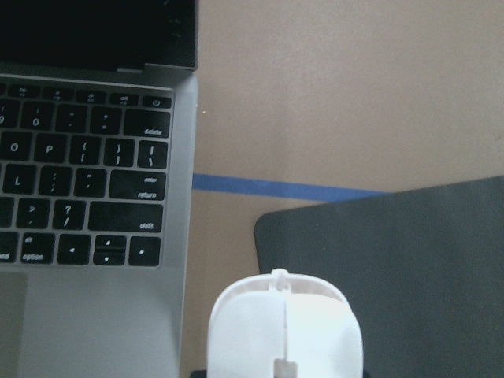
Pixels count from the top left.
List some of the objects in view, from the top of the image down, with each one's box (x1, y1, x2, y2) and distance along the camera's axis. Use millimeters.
silver laptop: [0, 0, 197, 378], 219 mm
blue tape strip: [192, 173, 384, 202], 231 mm
black mouse pad: [254, 177, 504, 378], 237 mm

